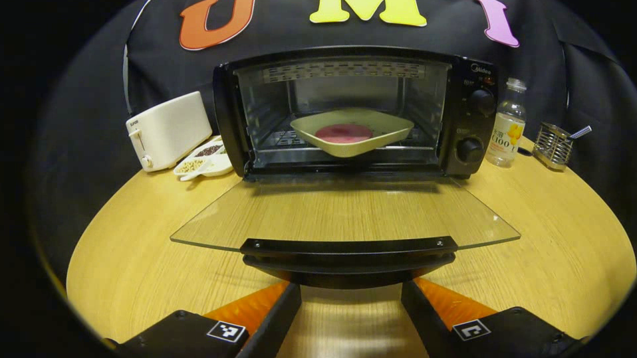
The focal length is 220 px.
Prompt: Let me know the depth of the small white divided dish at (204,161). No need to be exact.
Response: Roughly 14 in

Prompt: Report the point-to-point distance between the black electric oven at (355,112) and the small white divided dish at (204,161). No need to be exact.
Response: Roughly 11 in

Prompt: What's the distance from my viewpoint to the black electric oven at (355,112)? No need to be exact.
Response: Roughly 12 in

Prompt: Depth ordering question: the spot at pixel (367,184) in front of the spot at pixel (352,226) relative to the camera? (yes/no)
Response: No

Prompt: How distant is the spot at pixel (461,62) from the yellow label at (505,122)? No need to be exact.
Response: Roughly 7 in

